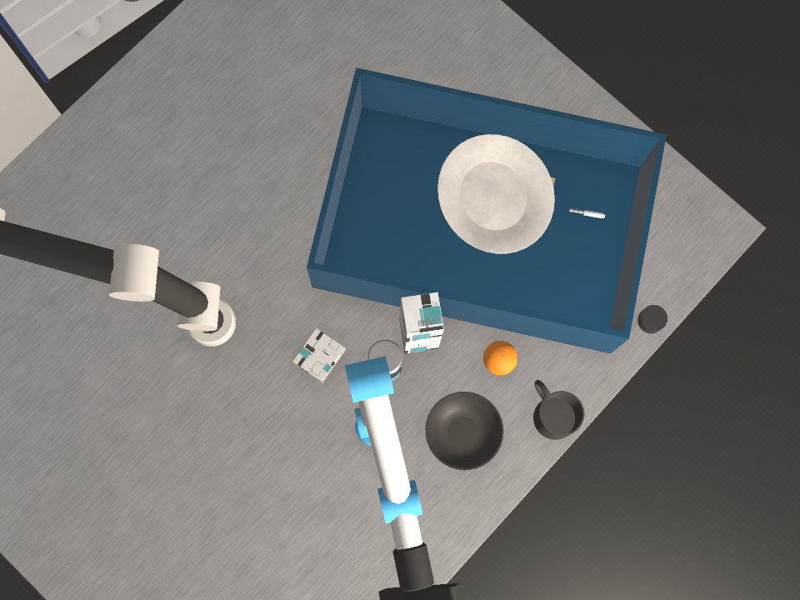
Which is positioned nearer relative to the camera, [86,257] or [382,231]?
[86,257]

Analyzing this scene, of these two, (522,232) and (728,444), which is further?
(728,444)

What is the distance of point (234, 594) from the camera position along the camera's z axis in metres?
2.101

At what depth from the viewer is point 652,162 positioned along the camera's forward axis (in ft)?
7.005

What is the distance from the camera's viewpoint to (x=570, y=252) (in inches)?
88.30

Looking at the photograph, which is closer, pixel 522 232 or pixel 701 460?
pixel 522 232

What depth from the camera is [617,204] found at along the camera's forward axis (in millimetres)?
2265

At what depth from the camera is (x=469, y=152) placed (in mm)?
2185

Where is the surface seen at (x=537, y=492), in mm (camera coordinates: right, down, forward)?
(359, 499, 2928)

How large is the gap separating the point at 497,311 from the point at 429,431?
10.69 inches

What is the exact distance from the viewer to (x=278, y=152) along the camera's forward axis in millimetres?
2279

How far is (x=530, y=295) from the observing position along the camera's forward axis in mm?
2223

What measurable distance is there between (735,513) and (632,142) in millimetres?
1220

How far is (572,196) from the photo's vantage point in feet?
7.437

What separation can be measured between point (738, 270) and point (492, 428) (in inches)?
47.86

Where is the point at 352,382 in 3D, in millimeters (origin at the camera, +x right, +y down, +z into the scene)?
(-67, 116, 1582)

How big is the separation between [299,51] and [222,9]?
185mm
